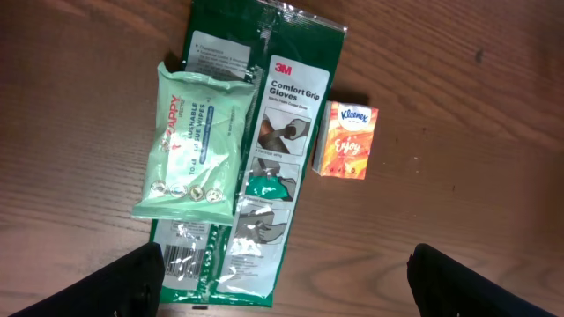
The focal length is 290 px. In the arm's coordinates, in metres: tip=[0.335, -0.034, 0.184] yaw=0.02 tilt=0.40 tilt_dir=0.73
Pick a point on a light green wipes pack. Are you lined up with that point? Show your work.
Light green wipes pack: at (203, 104)
Where the gripper would land: (227, 162)
Gap right in the image ≈ -0.017 m
Gap up in the image ≈ 0.049 m
Image right, in the arm's axes = (cos(yaw), sin(yaw)) = (cos(0.02), sin(0.02)) = (1.000, 0.020)
Image up, in the arm's axes = (-sin(yaw), cos(yaw)) = (-0.020, 1.000)
Move = gap right · image right + gap up · image up = -0.017 · (1.000, 0.020) + 0.049 · (-0.020, 1.000) = (-0.018, 0.049) m
New position = tip + move = (0.335, -0.034) + (-0.018, 0.049) = (0.317, 0.015) m
Length of the move = √((-0.018)² + 0.049²) = 0.052 m
Lined up (within 0.02 m)? 0.052 ≥ 0.02, so no
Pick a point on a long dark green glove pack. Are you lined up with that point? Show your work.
Long dark green glove pack: at (259, 43)
Where the gripper would land: (227, 162)
Gap right in the image ≈ 0.033 m
Gap up in the image ≈ 0.101 m
Image right, in the arm's axes = (cos(yaw), sin(yaw)) = (cos(0.02), sin(0.02)) = (1.000, 0.020)
Image up, in the arm's axes = (-sin(yaw), cos(yaw)) = (-0.020, 1.000)
Move = gap right · image right + gap up · image up = 0.033 · (1.000, 0.020) + 0.101 · (-0.020, 1.000) = (0.031, 0.102) m
New position = tip + move = (0.335, -0.034) + (0.031, 0.102) = (0.366, 0.068) m
Length of the move = √(0.031² + 0.102²) = 0.107 m
Lined up (within 0.02 m)? 0.107 ≥ 0.02, so no
